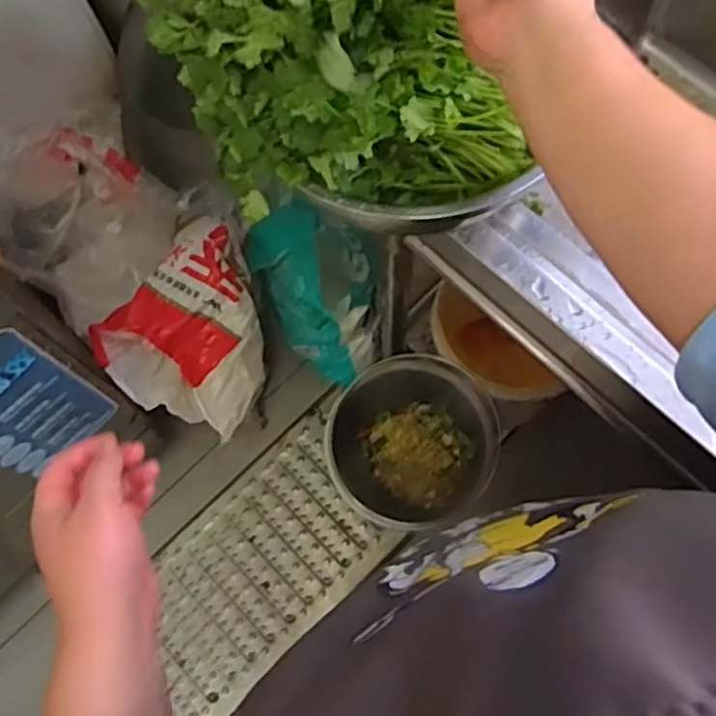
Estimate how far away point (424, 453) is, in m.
1.086
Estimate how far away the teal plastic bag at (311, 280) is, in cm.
125.1
